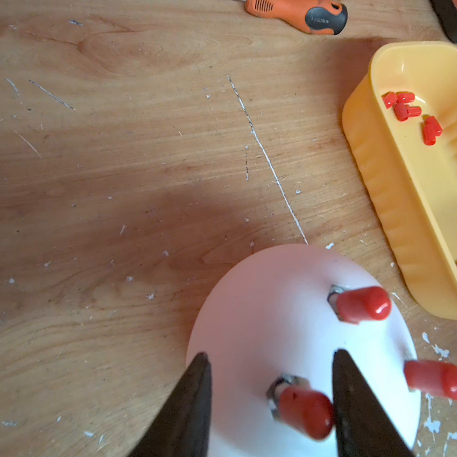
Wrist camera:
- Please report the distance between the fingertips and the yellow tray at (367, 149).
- ~21.9 centimeters
